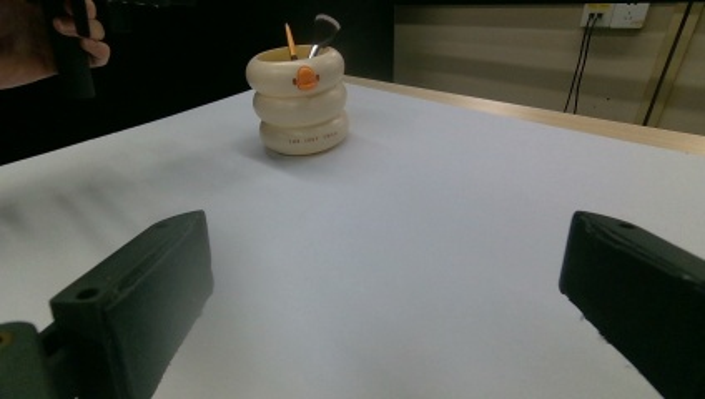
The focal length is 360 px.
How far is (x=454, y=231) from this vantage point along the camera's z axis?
0.863 ft

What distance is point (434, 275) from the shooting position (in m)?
0.230

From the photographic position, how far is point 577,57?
4.051 feet

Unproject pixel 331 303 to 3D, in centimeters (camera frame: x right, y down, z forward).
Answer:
(-1.2, 6.3, 21.9)

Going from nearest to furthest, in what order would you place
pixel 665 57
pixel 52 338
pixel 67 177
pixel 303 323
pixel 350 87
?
pixel 52 338
pixel 303 323
pixel 67 177
pixel 350 87
pixel 665 57

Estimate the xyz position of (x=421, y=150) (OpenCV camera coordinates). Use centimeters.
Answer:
(7.3, -5.1, 37.6)

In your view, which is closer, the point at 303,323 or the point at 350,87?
the point at 303,323

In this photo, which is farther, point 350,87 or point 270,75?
point 350,87

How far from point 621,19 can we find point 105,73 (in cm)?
143.7

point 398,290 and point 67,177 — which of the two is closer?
point 398,290

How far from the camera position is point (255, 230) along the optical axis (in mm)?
287

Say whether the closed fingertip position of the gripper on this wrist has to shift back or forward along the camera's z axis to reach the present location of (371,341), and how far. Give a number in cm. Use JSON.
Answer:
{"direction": "forward", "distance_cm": 8.1}

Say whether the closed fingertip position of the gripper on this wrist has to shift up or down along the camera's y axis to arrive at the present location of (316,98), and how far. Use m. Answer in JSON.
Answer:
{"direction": "up", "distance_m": 0.108}

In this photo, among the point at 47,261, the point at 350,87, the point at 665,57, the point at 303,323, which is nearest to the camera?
the point at 303,323

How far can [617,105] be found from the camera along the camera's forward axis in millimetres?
1230

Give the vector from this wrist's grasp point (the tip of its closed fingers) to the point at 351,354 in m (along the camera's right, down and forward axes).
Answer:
(-0.009, 0.073, 0.076)

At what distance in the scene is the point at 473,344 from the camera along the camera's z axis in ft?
0.611

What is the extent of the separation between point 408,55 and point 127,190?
5.015ft

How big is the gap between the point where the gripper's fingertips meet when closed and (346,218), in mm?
178

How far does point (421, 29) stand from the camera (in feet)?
5.117

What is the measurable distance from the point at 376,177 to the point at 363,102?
216 mm

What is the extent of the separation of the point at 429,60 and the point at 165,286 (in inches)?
66.93

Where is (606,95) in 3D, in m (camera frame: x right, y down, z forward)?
(0.882, -0.360, 1.238)

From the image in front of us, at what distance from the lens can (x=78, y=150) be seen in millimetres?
474

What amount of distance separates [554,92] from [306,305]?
143.6 cm

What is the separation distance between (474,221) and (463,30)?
1417 millimetres

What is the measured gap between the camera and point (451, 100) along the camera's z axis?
550 millimetres
